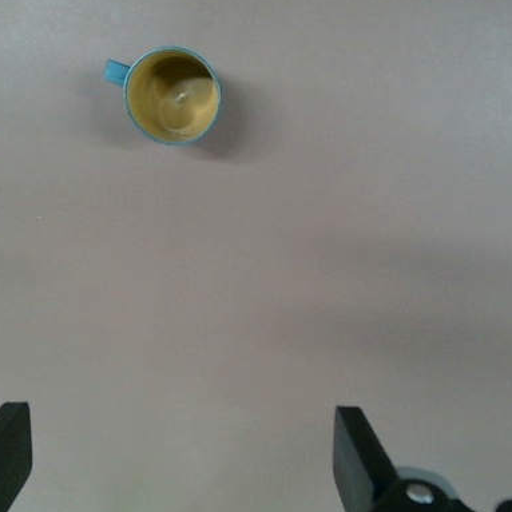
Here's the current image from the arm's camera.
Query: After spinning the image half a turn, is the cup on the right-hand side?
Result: yes
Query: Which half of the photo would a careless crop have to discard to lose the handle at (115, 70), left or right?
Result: left
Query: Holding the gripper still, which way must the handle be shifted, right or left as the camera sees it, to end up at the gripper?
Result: right
